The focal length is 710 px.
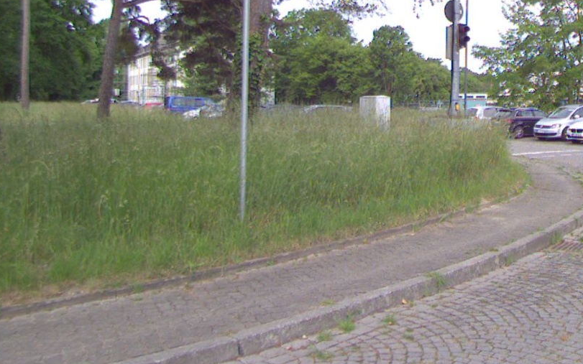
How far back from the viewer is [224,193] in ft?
23.6

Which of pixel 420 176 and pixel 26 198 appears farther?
pixel 420 176

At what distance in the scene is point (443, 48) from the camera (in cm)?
1830

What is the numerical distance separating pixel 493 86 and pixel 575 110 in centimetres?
1026

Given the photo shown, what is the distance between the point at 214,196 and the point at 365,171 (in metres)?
2.09

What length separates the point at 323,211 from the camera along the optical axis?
798cm

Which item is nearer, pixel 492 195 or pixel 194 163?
pixel 194 163

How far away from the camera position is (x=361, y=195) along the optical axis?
8501mm

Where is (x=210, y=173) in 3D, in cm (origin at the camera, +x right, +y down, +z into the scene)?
(-79, -10, 745)

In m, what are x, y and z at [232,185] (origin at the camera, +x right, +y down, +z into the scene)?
(-0.59, 0.02, 7.60)

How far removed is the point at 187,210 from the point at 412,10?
28.7 ft

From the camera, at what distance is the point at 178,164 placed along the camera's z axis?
326 inches

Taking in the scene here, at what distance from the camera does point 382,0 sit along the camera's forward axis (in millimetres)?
14683

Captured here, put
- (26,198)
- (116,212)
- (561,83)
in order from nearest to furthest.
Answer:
(116,212) → (26,198) → (561,83)

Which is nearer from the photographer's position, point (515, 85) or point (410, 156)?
point (410, 156)

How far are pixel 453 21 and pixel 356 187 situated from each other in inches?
412

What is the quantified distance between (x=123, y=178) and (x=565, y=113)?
27074 millimetres

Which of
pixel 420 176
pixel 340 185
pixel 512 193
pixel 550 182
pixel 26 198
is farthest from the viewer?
pixel 550 182

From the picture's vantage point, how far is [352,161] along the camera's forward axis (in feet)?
28.4

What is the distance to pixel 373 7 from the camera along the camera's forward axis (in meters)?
15.6

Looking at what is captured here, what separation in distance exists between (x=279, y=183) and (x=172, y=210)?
1.29 meters

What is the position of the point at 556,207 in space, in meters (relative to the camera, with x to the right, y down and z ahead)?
(3.67, 0.36, 9.53)

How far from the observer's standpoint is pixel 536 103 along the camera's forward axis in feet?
125
